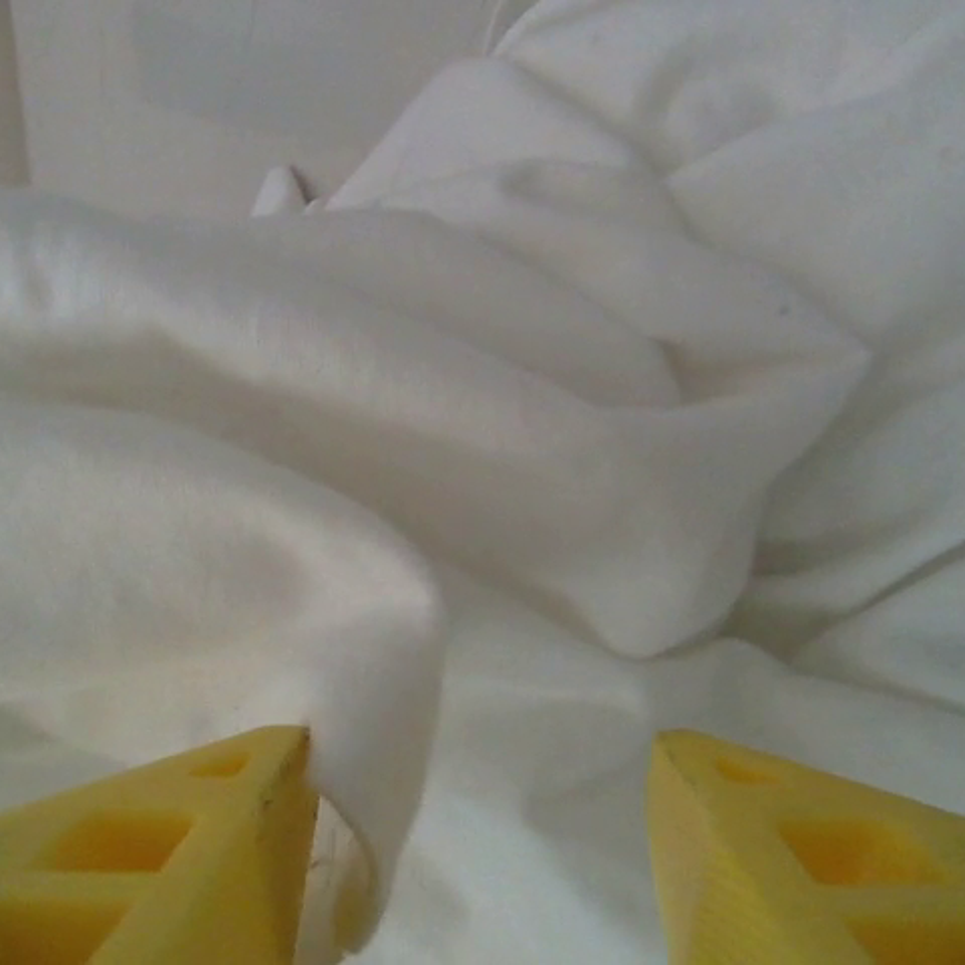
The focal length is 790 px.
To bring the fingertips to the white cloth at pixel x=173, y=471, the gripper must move 0.039 m left, 0.029 m up and 0.020 m forward.
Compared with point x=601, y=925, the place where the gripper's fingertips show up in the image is higher.
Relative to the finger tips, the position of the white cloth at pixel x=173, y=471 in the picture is higher.
